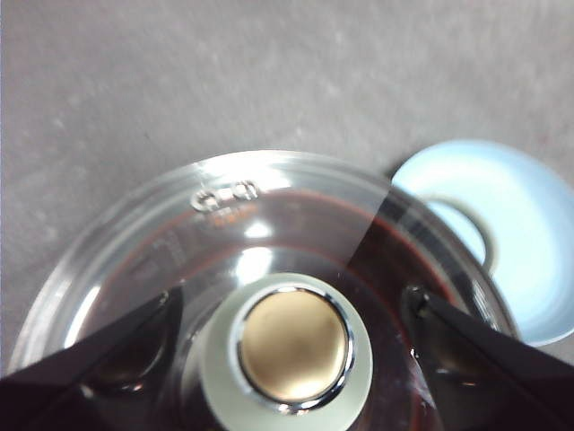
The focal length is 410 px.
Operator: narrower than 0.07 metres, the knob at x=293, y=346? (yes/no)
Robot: yes
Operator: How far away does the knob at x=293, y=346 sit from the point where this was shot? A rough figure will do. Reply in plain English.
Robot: The camera is separated from the knob at x=293, y=346 by 6 inches.
